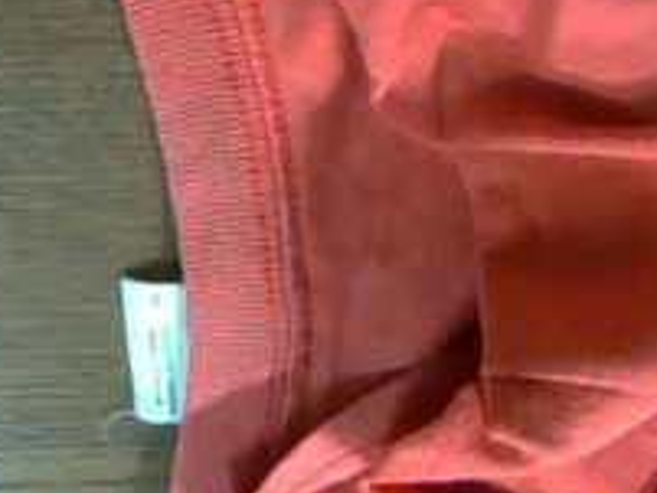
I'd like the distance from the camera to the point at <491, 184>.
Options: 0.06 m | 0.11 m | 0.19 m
0.19 m
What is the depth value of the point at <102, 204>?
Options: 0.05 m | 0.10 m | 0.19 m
0.19 m
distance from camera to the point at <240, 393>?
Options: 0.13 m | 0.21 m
0.21 m
